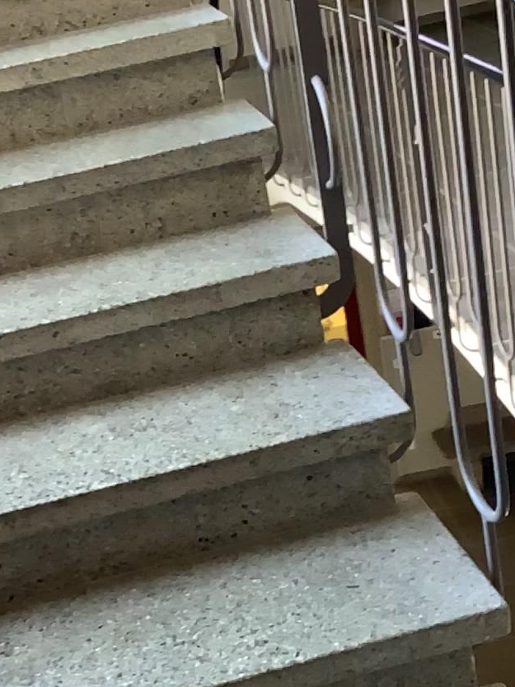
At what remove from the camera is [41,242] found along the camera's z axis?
2304 mm

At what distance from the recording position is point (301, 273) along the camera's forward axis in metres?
2.16

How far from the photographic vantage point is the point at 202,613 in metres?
1.76

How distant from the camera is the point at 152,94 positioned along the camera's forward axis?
258 cm

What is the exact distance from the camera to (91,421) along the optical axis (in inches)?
80.7

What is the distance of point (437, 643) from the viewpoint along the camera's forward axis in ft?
5.54

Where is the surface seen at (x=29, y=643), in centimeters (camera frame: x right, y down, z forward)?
(-31, 41, 175)

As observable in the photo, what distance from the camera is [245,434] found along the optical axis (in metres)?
1.89

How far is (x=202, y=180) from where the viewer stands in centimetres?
235

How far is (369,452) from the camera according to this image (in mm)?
1929
